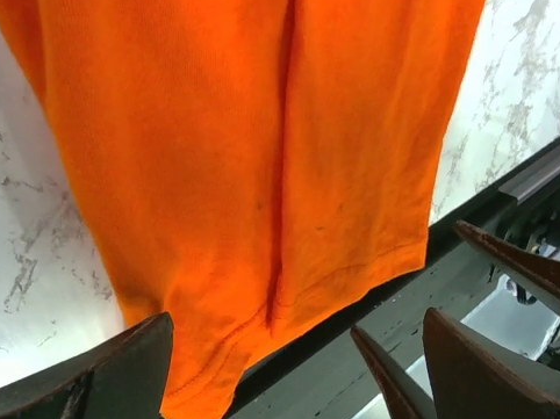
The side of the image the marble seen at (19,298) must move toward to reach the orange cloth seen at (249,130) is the right.
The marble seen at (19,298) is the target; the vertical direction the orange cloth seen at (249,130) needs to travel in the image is down.
